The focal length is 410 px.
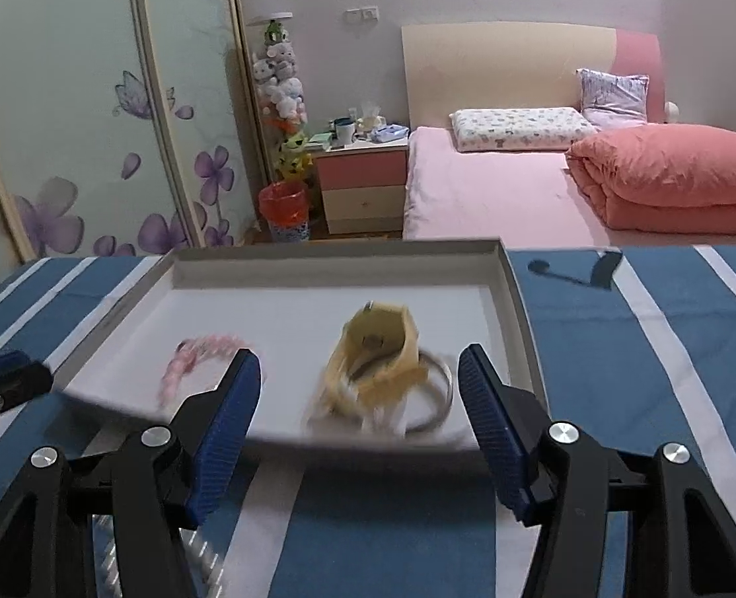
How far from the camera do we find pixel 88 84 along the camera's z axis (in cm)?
93.3

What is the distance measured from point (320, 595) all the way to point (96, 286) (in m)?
0.430

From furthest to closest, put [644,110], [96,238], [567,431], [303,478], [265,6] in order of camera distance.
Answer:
1. [265,6]
2. [644,110]
3. [96,238]
4. [303,478]
5. [567,431]

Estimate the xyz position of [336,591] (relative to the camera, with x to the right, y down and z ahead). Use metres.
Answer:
(-0.013, 0.136, 0.153)

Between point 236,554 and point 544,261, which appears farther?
point 544,261

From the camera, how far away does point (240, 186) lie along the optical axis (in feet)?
6.561

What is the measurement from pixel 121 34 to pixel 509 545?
1.639 m

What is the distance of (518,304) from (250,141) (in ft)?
7.005

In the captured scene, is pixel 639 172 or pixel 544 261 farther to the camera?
pixel 639 172

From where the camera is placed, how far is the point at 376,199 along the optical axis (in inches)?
76.40

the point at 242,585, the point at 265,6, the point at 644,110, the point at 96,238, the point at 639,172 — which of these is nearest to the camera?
the point at 242,585

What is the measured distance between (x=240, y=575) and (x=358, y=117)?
2.155m

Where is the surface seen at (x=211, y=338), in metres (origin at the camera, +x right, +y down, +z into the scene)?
(-0.121, 0.033, 0.301)

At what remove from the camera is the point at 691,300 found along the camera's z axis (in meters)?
0.275

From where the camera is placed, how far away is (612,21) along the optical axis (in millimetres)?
1497

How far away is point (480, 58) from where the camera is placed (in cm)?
171.9

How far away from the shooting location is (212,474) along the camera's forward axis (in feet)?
0.258

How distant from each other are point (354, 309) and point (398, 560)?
205mm

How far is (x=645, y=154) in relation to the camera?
2.852 feet

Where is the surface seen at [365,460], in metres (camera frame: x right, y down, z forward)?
(-0.001, 0.082, 0.194)

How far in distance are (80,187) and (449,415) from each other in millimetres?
1252

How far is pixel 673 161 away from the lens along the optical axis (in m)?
0.831

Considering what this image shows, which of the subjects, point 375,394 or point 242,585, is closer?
point 242,585
